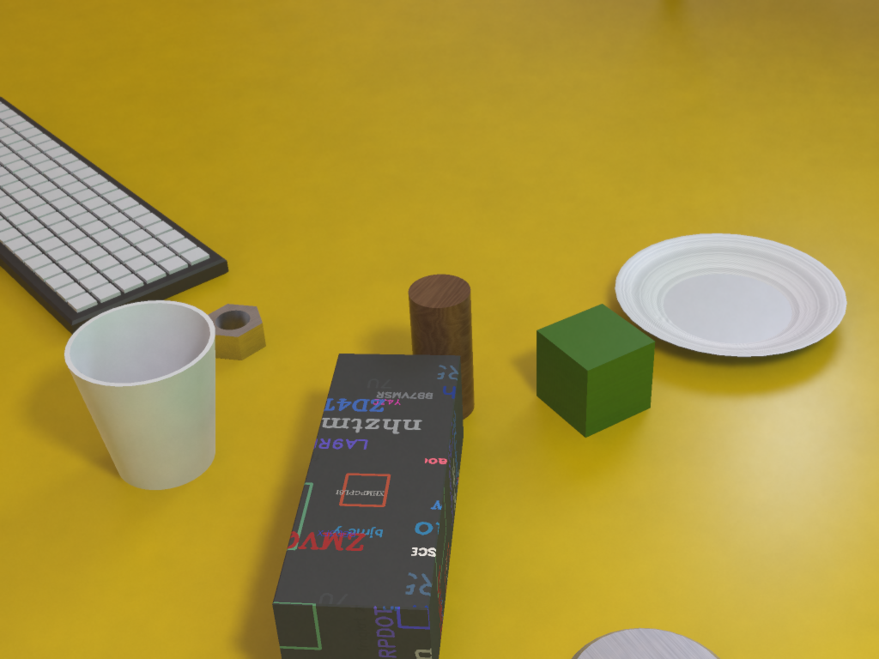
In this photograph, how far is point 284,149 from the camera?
3.667ft

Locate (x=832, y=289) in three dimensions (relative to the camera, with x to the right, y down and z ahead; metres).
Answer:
(0.278, -0.028, 0.857)

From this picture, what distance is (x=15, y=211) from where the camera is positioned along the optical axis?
3.297ft

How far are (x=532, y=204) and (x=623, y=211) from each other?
0.076 m

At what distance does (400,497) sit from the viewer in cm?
62.9

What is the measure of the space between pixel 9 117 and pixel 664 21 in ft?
2.303

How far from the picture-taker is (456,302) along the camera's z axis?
2.399 ft

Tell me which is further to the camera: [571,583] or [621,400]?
[621,400]

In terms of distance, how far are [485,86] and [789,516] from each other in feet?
2.128

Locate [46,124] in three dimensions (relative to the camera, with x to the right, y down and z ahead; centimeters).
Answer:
(-38.5, -20.1, 118.6)

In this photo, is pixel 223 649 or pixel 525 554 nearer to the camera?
pixel 223 649

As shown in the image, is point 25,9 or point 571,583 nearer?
point 571,583

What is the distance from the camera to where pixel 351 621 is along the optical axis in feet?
1.886

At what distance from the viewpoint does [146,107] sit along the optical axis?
1210mm

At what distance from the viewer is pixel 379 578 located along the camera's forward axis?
1.910 feet

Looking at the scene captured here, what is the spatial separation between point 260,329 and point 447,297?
17.3 centimetres

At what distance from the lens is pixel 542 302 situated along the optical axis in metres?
0.890

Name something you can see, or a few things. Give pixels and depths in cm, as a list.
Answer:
- plate (730,294): 88.0 cm
- box (376,513): 62.0 cm
